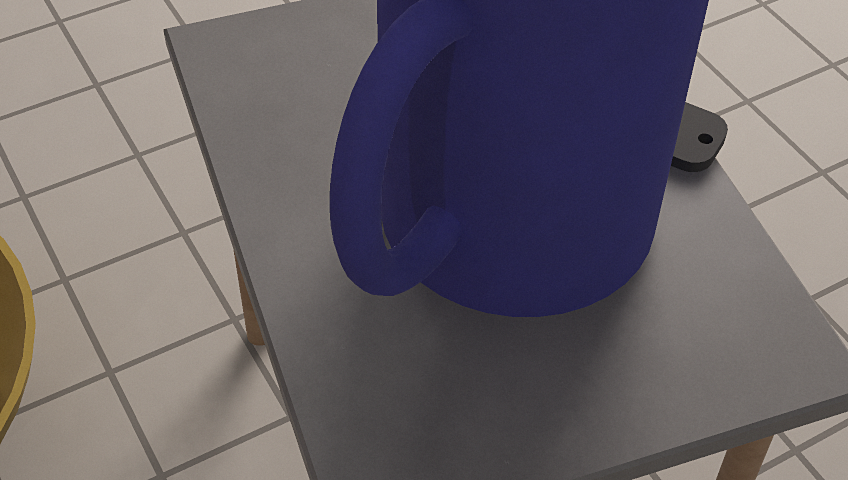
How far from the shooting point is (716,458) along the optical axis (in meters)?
0.44

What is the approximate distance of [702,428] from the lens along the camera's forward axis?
0.29 m

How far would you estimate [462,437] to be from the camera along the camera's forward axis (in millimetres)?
284

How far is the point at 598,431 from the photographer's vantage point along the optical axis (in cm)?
28.5

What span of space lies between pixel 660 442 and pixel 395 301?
71 millimetres

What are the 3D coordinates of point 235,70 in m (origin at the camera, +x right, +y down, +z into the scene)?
(-0.054, -0.048, 0.362)

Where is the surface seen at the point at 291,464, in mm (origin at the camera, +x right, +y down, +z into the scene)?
(-45, 77, 433)

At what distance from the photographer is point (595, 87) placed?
0.25m

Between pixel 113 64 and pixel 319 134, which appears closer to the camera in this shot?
pixel 319 134

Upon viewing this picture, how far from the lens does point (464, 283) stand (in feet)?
0.99

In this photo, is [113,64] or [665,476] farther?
[113,64]

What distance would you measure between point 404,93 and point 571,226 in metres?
0.07

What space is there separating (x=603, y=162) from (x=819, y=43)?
1.144ft

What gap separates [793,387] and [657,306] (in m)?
0.04

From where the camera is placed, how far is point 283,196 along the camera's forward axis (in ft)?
1.08

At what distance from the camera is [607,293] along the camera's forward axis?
0.31 m

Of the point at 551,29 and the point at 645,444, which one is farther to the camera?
the point at 645,444

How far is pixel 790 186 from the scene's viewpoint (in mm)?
521

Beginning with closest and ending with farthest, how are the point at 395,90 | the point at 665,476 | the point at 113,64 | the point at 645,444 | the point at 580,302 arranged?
1. the point at 395,90
2. the point at 645,444
3. the point at 580,302
4. the point at 665,476
5. the point at 113,64

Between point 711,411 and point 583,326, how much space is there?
3.6 cm

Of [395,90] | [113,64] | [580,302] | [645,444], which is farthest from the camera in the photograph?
[113,64]

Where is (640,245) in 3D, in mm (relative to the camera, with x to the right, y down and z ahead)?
(52, 1, 306)

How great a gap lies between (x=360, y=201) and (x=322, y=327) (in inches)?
2.81
